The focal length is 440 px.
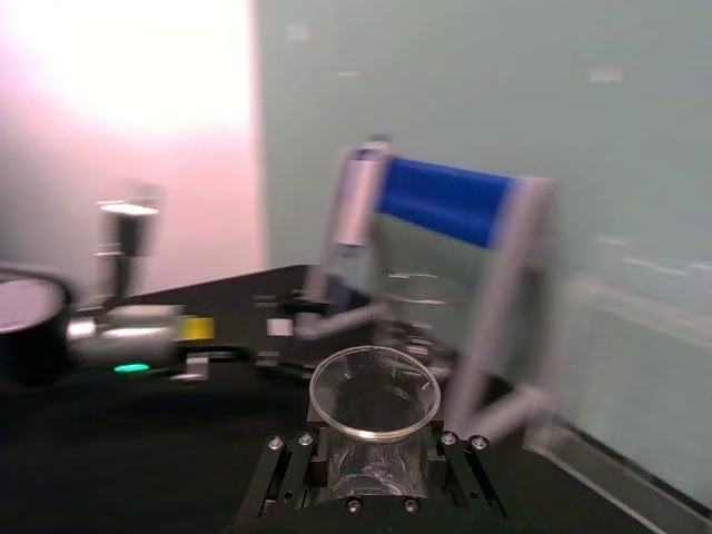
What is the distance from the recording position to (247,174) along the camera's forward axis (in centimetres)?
106.6

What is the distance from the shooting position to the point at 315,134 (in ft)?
2.721

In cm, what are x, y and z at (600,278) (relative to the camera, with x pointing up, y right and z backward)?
(-1.0, 21.1, -37.3)

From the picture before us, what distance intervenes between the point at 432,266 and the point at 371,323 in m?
0.137

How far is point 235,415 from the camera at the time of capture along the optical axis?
18.96 inches

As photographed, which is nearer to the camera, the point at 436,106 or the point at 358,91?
the point at 436,106

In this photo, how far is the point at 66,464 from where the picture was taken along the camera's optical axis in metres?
0.413

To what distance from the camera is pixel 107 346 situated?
14.29 inches

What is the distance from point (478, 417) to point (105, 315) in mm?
385

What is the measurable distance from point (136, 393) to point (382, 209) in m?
0.364

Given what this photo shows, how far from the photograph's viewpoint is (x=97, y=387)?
1.709ft

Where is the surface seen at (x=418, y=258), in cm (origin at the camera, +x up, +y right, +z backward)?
(1.3, 9.8, -65.5)

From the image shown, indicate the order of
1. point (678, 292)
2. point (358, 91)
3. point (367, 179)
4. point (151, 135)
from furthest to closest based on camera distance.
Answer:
point (151, 135)
point (358, 91)
point (367, 179)
point (678, 292)

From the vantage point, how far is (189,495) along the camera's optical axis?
383mm

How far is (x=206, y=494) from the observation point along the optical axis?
38.5 centimetres

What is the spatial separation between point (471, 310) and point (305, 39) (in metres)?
0.572

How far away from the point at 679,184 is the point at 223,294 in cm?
65.5

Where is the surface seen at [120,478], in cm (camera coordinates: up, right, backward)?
(-19.5, -21.4, -39.9)

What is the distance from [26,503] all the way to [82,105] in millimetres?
762

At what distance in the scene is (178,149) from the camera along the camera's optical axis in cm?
97.3

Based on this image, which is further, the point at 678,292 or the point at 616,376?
the point at 616,376

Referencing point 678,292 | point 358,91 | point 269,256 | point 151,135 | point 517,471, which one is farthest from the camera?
point 269,256

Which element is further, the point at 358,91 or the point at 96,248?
the point at 96,248
